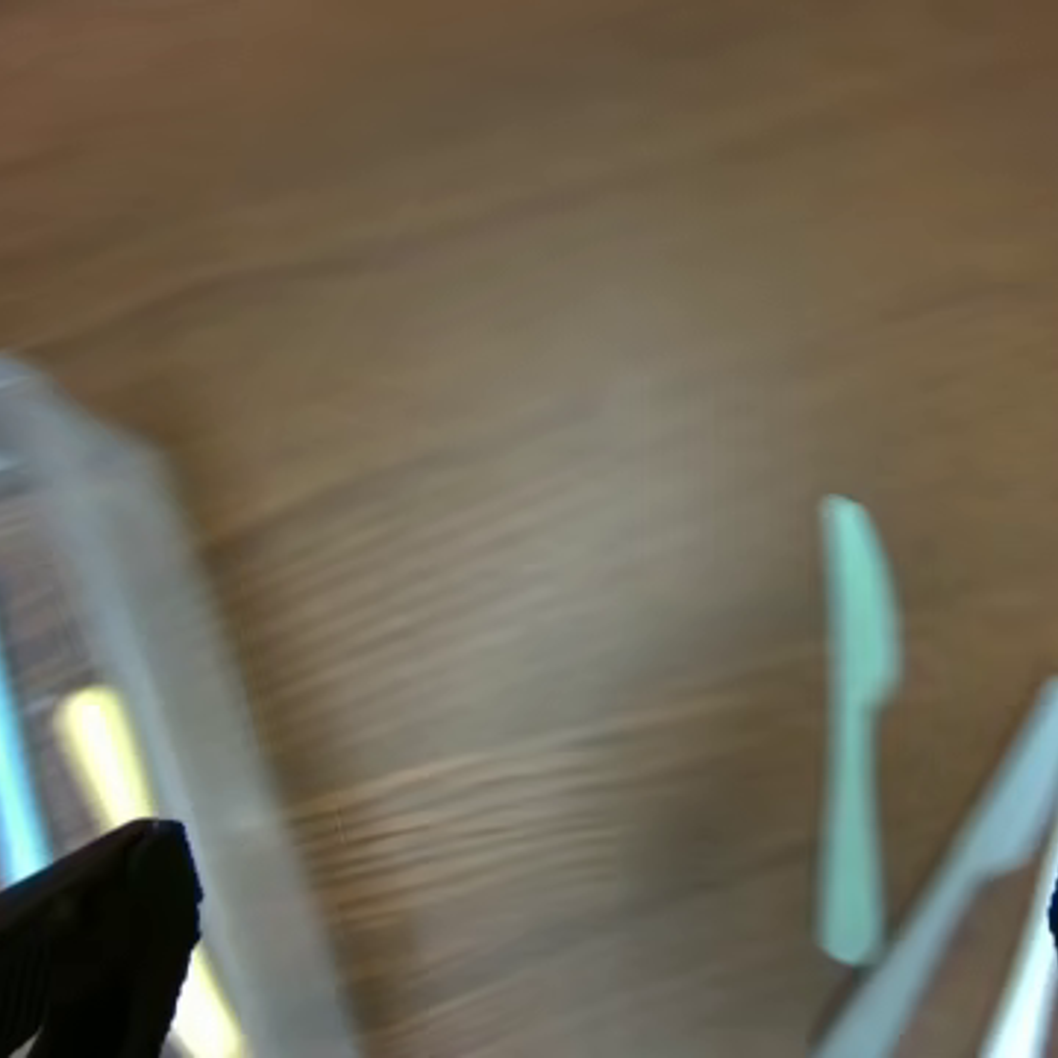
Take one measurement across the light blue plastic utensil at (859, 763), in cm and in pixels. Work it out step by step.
Real size ≈ 17.4 cm
Opposite edges: (858, 962), (861, 507)
Size in the image = √((861 - 858)² + (962 - 507)²) = 455 px
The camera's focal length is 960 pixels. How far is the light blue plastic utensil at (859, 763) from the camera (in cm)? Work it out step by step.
Distance from the camera = focal length · real size / size in the image = 960 · 17.4 / 455 = 36.7 cm
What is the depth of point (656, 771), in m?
0.37
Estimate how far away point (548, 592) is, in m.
0.38
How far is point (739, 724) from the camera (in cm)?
37.2
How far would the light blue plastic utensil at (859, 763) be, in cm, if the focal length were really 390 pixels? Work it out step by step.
Distance from the camera = focal length · real size / size in the image = 390 · 17.4 / 455 = 14.9 cm
